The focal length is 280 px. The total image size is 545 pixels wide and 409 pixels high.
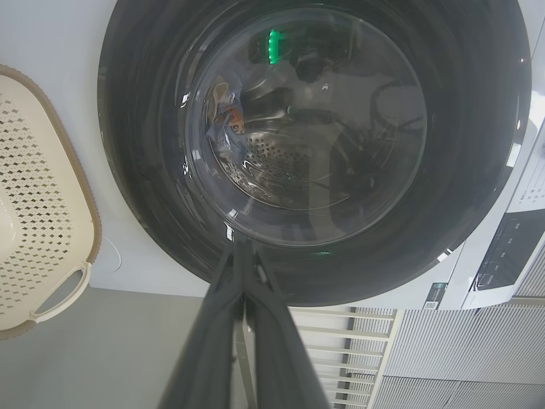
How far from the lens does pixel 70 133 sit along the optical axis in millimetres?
352

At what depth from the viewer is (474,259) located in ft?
1.351

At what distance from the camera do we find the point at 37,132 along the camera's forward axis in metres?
0.331

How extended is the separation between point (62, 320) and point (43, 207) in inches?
9.04

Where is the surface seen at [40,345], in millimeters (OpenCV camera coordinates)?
(-396, 242, 431)

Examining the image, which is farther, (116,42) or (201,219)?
(201,219)

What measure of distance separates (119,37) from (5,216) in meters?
0.344

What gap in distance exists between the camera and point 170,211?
1.168 ft

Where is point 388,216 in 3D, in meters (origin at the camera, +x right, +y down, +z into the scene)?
(0.149, 0.015, 0.365)

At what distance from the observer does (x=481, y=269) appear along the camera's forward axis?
0.423m

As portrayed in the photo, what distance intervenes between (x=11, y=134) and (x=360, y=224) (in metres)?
0.485

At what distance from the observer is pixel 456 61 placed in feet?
0.890

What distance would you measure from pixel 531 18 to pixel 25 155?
612 mm

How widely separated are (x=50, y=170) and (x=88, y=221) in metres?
0.092

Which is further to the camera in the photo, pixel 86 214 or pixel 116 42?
pixel 86 214

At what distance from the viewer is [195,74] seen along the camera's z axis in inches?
12.06

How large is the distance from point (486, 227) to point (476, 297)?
144 millimetres

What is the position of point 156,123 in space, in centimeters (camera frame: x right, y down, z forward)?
(-13.4, -9.3, 30.6)

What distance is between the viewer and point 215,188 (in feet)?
1.293

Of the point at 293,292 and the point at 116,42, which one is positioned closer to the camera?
the point at 116,42

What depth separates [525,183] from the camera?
351 mm
